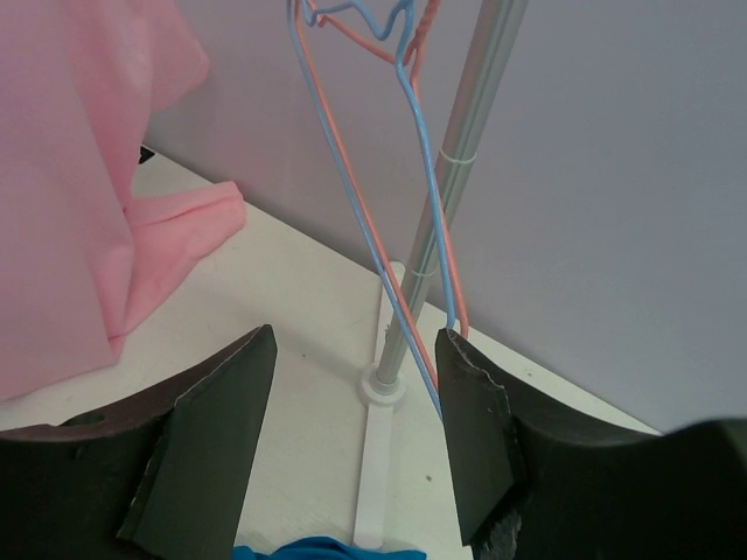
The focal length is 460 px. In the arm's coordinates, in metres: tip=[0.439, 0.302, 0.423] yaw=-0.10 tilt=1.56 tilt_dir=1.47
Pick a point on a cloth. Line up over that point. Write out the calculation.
Cloth: at (318, 543)
Spot straight below the gripper: (301, 540)
Error right in the picture ~ 0.016 m
Error up in the picture ~ -0.002 m
Picture right, in the arm's axes = (cos(yaw), sin(yaw)) = (cos(-0.10), sin(-0.10)) = (0.995, -0.100)
Picture up, in the arm's axes = (-sin(yaw), cos(yaw)) = (0.100, 0.995)
Move = error right * picture right + error up * picture up = 0.016 * (0.995, -0.100) + (-0.002) * (0.100, 0.995) = (0.016, -0.004) m
Target = tip + move = (0.439, 0.302) + (0.016, -0.004) = (0.455, 0.298) m
Length of the move = sqrt(0.016**2 + (-0.004)**2) = 0.016 m
Lined up already (within 0.02 m)? 0.016 < 0.02, so yes
